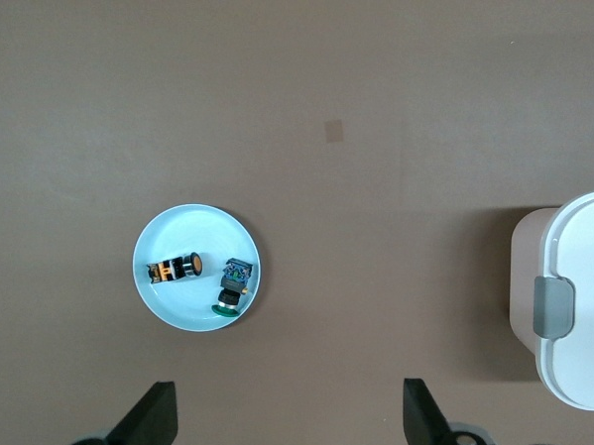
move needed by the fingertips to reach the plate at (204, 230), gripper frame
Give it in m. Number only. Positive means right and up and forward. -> -0.152, +0.045, +0.396
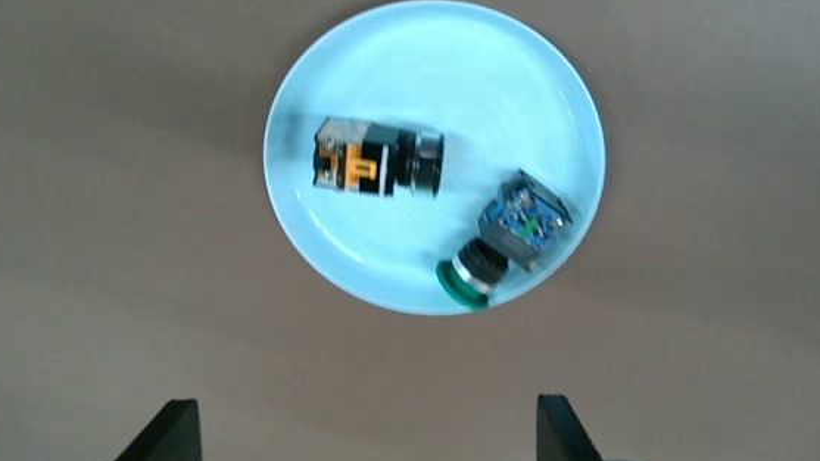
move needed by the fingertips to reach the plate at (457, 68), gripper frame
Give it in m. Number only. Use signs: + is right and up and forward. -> +0.036, +0.115, +0.147
